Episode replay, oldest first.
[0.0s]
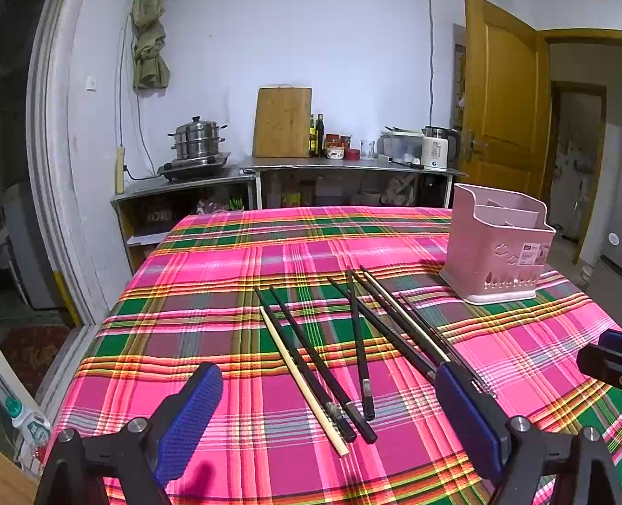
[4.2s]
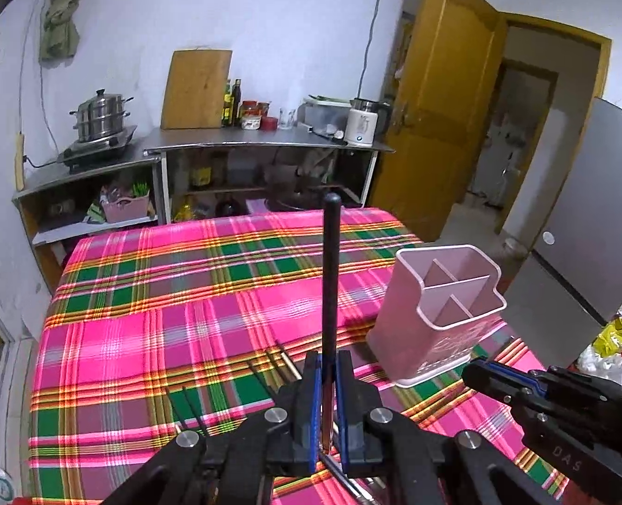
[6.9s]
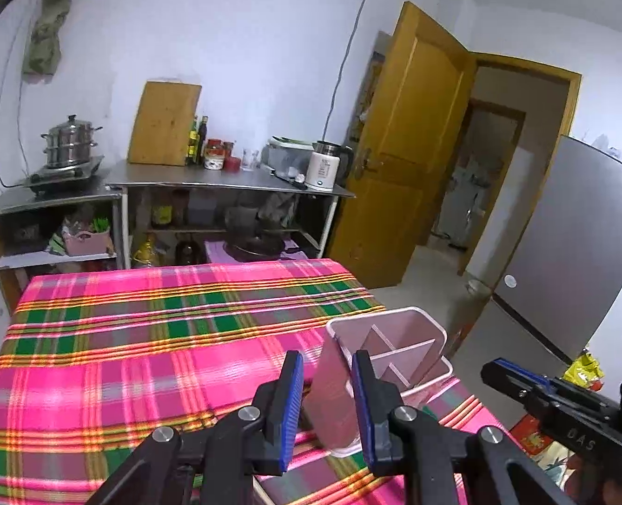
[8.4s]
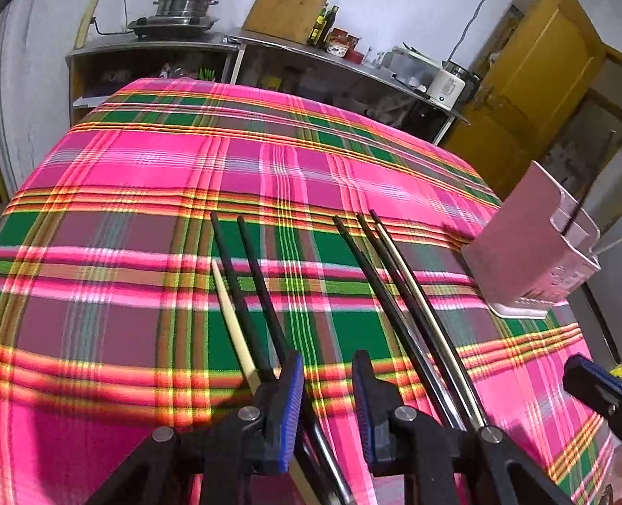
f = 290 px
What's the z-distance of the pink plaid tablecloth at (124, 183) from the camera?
It's roughly 0.20 metres from the lens.
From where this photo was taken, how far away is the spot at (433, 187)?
It's 0.39 metres away.
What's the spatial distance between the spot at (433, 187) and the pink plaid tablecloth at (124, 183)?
That's roughly 0.39 metres.
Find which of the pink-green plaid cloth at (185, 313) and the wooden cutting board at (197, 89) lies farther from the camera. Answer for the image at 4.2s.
Farther: the wooden cutting board
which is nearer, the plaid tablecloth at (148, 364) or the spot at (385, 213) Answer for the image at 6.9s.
Going with the plaid tablecloth at (148, 364).
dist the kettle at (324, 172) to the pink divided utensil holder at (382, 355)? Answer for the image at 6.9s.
Looks like 1.17 metres.
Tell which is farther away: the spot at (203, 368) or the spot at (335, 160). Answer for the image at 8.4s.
The spot at (335, 160) is more distant.
